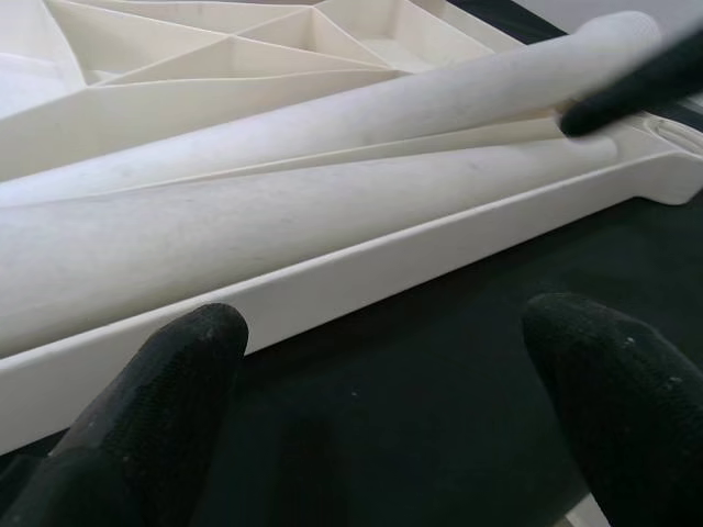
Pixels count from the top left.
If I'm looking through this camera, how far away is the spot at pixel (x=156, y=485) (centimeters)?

6.0 cm

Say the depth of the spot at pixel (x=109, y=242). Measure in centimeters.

11.8 cm

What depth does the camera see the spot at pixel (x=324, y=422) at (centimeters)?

15.0 cm

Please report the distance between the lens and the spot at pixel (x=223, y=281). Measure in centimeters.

13.2 cm

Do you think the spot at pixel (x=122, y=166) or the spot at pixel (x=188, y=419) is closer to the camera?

the spot at pixel (x=188, y=419)

